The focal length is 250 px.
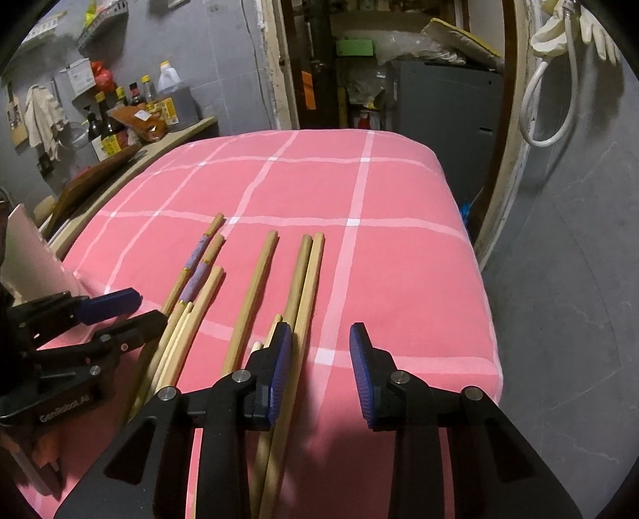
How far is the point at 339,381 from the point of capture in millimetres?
115

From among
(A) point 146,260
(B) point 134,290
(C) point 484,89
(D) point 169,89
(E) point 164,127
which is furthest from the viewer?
(C) point 484,89

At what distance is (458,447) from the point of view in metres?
0.05

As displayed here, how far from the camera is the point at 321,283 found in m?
0.16

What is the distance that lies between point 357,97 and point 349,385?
193.2 cm

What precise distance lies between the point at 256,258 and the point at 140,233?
15.3cm

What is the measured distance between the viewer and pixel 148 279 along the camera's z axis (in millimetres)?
174

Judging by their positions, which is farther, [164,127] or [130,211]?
[164,127]

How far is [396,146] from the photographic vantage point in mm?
279

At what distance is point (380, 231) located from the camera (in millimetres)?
178

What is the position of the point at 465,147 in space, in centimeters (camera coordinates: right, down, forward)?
(63.2, -49.0, 86.3)

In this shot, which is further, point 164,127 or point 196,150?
point 164,127

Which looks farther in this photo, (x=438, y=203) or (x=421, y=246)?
(x=438, y=203)

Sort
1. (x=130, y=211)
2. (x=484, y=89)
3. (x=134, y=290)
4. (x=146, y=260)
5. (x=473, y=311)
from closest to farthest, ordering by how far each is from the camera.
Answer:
(x=473, y=311), (x=134, y=290), (x=146, y=260), (x=130, y=211), (x=484, y=89)

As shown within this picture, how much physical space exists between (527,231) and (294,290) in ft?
2.85

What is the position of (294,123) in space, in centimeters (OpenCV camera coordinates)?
(-7.6, -41.5, 67.3)

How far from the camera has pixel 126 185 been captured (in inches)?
12.19

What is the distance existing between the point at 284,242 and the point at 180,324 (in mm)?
95

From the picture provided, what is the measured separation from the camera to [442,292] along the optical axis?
141 mm

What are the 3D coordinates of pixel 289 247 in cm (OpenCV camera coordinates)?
(-2.2, -0.9, 17.9)

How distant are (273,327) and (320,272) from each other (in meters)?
0.05

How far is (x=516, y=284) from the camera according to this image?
0.68m

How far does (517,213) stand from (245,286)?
877 millimetres
